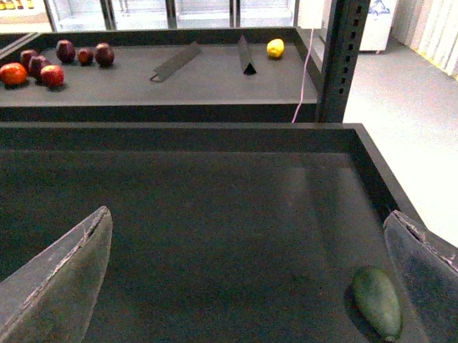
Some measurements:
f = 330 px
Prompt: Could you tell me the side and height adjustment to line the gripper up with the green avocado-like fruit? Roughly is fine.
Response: 0.20 m to the right / 0.34 m down

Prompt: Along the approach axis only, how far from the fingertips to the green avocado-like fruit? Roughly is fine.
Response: 0.20 m

